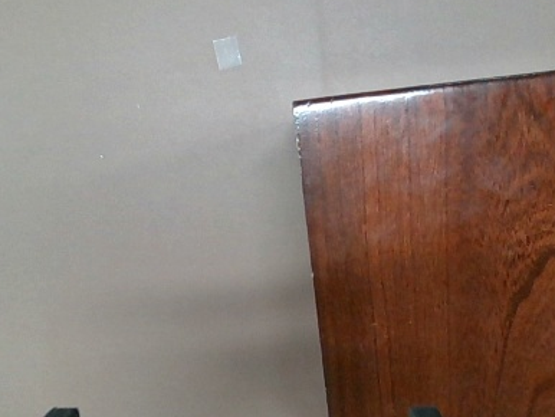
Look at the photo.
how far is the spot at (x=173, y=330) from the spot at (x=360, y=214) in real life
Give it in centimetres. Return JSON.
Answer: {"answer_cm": 30.6}
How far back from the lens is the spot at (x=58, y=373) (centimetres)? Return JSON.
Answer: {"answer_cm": 59.7}
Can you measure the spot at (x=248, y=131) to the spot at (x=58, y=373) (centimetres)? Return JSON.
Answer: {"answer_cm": 33.0}
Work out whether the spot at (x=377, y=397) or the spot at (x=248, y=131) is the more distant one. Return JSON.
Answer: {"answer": "spot at (x=248, y=131)"}
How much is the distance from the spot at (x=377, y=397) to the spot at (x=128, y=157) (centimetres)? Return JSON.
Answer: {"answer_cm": 34.8}
